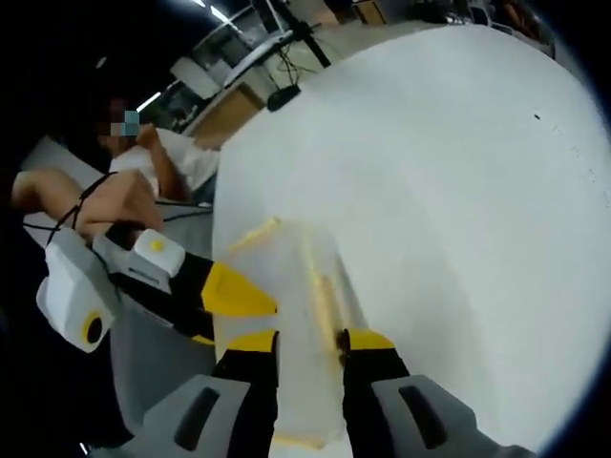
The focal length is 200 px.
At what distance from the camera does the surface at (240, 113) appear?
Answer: Depth: 1.528 meters.
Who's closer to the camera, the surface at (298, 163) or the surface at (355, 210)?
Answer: The surface at (355, 210), it seems.
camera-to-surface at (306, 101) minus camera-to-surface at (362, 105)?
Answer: 0.100 meters more distance.
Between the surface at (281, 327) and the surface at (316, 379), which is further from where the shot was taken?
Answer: The surface at (281, 327), by depth.
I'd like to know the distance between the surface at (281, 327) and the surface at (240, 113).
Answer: roughly 1.901 meters
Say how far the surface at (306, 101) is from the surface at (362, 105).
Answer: About 0.159 meters apart.
